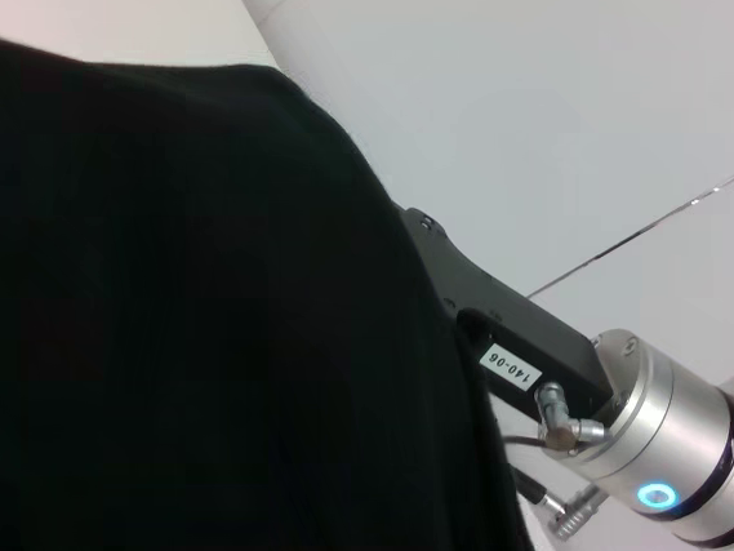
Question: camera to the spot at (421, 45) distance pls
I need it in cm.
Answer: 67.2 centimetres

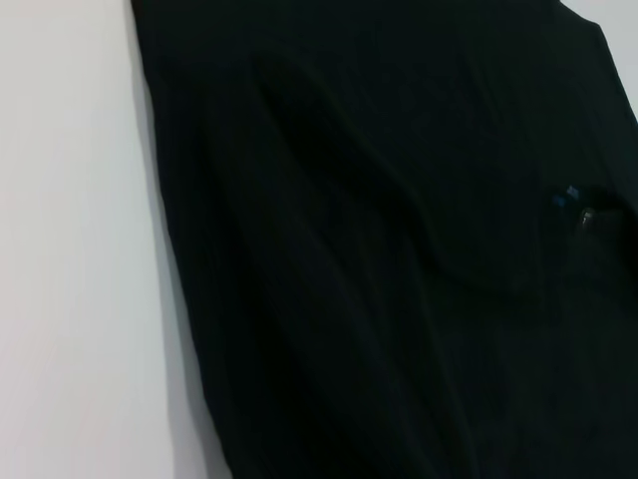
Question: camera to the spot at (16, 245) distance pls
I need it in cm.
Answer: 16.8 centimetres

